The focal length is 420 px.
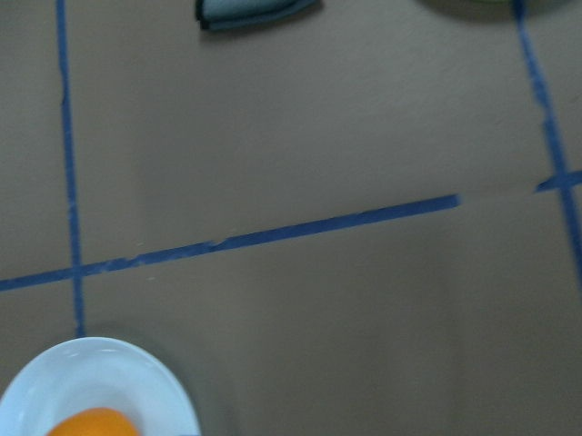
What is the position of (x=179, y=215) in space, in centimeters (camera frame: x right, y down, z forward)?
(-9.7, -0.1, 36.2)

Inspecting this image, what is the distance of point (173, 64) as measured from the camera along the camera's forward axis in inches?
15.11

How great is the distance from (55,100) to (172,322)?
0.24 metres

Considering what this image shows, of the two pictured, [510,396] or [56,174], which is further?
[56,174]

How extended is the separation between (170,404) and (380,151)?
263 mm

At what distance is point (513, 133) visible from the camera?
318mm

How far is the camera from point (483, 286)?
308mm

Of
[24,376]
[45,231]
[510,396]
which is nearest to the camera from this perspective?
[510,396]

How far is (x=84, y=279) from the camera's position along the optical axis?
37.1 cm

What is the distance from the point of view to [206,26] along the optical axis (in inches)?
14.83

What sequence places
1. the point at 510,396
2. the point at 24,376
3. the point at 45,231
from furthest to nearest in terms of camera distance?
the point at 45,231
the point at 24,376
the point at 510,396

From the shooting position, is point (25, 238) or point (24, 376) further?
point (25, 238)

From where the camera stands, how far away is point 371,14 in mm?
354

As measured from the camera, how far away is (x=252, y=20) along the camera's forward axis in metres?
0.37

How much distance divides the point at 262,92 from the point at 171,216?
13.3 centimetres

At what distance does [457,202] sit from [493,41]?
132mm

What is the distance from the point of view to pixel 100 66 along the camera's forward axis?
399 millimetres

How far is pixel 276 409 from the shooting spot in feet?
1.06

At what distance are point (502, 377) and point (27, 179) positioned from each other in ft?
1.44

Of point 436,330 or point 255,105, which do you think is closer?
point 436,330

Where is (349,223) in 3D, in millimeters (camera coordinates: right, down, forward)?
(46, 6, 333)

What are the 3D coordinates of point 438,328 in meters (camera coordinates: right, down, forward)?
(0.108, 0.082, 0.310)

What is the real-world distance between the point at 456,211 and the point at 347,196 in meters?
0.08
